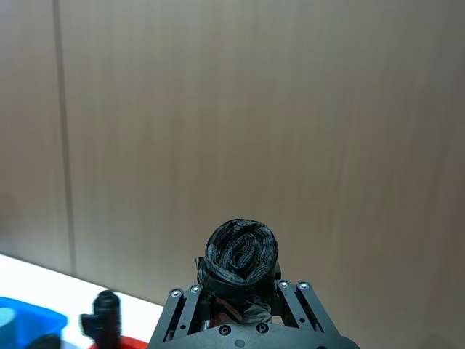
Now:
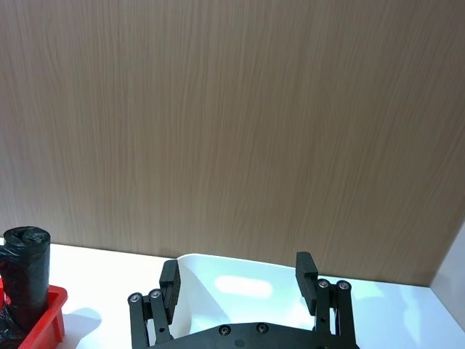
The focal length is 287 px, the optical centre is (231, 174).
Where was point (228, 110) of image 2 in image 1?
[361, 209]
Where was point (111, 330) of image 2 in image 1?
out of view
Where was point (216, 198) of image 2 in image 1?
[342, 292]
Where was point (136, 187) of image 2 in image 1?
hidden
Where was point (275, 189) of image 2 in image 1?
[409, 291]
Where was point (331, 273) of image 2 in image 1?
out of view
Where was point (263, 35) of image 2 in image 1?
[401, 145]
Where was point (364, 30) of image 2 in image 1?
out of view
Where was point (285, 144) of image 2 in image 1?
[422, 246]
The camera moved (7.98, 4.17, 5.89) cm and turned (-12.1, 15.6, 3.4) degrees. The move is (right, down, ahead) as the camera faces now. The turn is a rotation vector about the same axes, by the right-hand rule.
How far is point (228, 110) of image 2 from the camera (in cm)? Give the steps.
In image 1: (361, 209)
Lens distortion: small
With the camera's turn undone = (361, 209) rotated by (12.1, -15.6, -3.4) degrees = (275, 143)
Disparity in x = 275 - 228 = 47 px
Pixels from centre = 275 - 231 = 44 px
Depth = (focal length * move right - pixels from centre * move ahead) / disparity = (287 * 7.98 - 44 * 5.89) / 47 = (2290.26 - 259.16) / 47 = 2031.1 / 47 = 43.2 cm
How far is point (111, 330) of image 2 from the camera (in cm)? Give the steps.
In image 1: out of view, so can't triangulate
Depth by eye ≈ 39.9 cm
